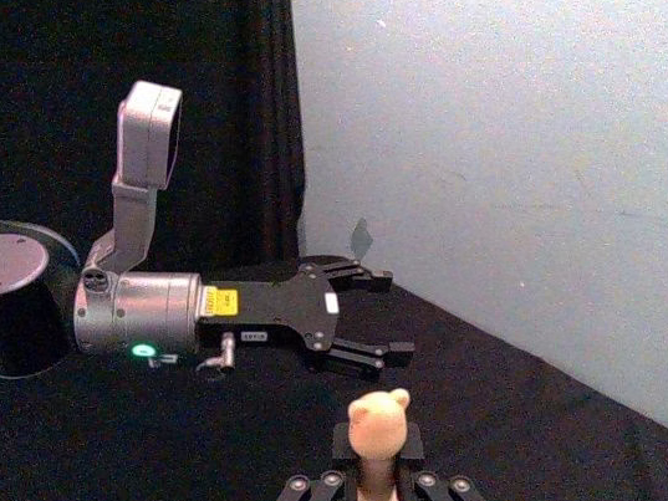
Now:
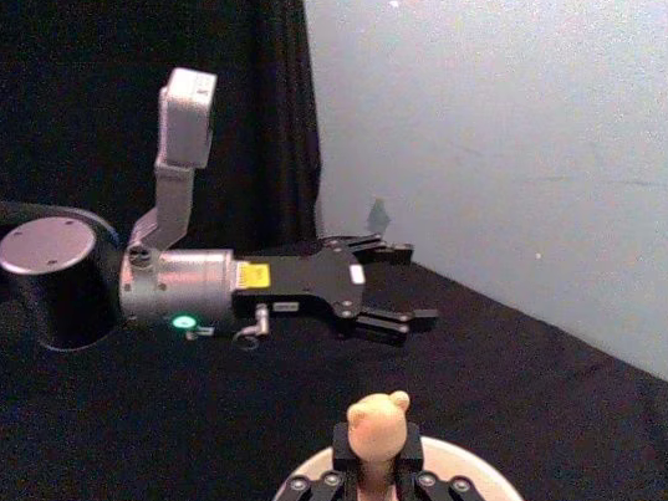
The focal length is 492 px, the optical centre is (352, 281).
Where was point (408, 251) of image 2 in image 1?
[387, 279]
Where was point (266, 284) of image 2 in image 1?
[234, 311]
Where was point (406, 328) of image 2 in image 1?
[380, 363]
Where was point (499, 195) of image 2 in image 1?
[484, 221]
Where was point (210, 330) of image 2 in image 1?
[174, 357]
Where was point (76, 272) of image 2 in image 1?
[24, 295]
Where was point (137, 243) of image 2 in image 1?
[93, 265]
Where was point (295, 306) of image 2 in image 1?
[264, 336]
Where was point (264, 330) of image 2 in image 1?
[228, 362]
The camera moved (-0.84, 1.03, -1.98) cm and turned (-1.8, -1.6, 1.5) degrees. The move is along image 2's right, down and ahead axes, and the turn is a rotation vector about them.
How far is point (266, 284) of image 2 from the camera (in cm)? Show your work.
Same point in image 1: (234, 311)
Lens distortion: small
Corrected for the turn = (234, 311) rotated by (1.8, 1.6, -1.5) degrees = (249, 298)
Disparity in x = 249 - 266 = -17 px
Pixels from centre = 249 - 352 = -103 px
Depth = (focal length · move right - pixels from centre · move ahead) / disparity = (492 · (-0.84) - (-103) · (-1.98)) / (-17) = (-413.28 - 203.94) / (-17) = -617.22 / (-17) = 36.3 cm
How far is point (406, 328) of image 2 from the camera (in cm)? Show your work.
Same point in image 1: (380, 363)
Lens distortion: small
Corrected for the turn = (380, 363) rotated by (1.8, 1.6, -1.5) degrees = (396, 346)
Disparity in y = 346 - 328 = 18 px
Pixels from centre = 346 - 281 = 65 px
Depth = (focal length · move down - pixels from centre · move ahead) / disparity = (492 · 1.03 - 65 · (-1.98)) / 18 = (506.76 - (-128.7)) / 18 = 635.46 / 18 = 35.3 cm
